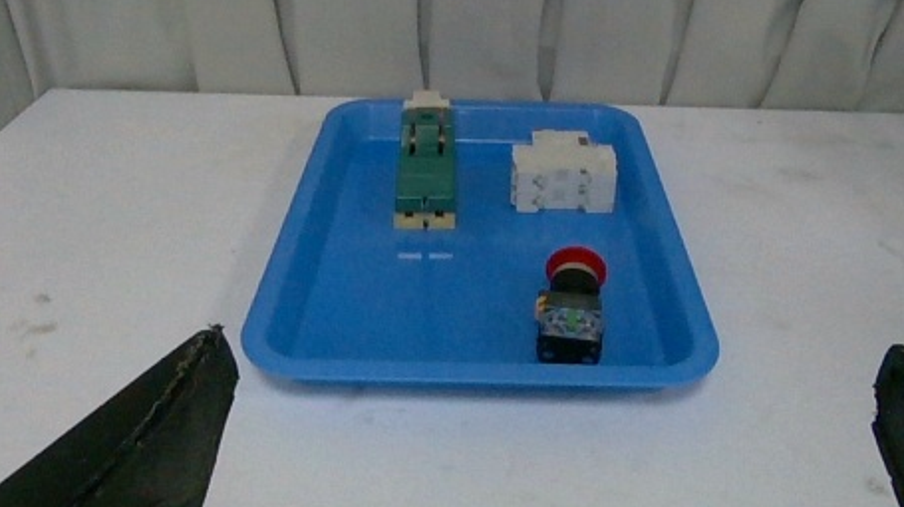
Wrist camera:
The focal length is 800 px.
forward gap from the jaw tips along the tool axis to the button @ <575, 297>: 11.1 inches
left or right from the jaws to the button @ <575, 297>: right
